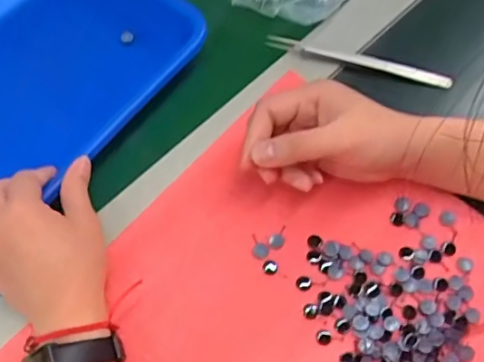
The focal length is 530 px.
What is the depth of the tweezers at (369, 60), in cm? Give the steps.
Edge pixels: (266, 37), (452, 84)
Actual span across the line of sight ≈ 15.7 cm
Span in pixels = √((452 - 266)² + (84 - 37)²) = 192 px
Distance = focal length × actual span / span in pixels = 530 × 15.7 / 192 = 43.3 cm
